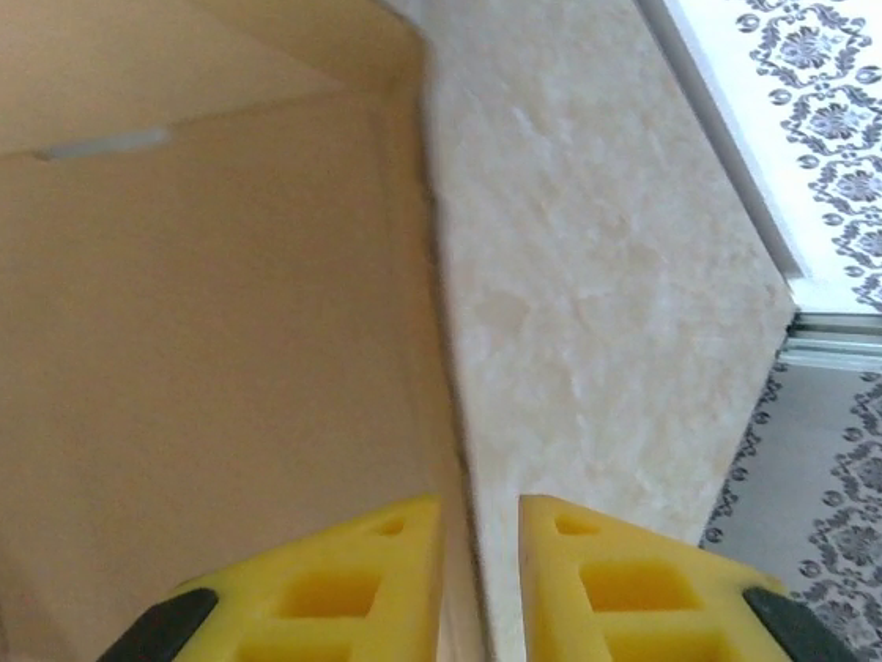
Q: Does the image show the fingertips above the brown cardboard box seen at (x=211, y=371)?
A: no
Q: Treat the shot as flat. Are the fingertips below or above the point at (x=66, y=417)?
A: below
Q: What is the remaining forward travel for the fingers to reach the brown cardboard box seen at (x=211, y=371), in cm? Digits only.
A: 12.8
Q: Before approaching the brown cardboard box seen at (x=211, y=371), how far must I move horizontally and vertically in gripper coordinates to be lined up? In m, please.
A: left: 0.101, down: 0.056
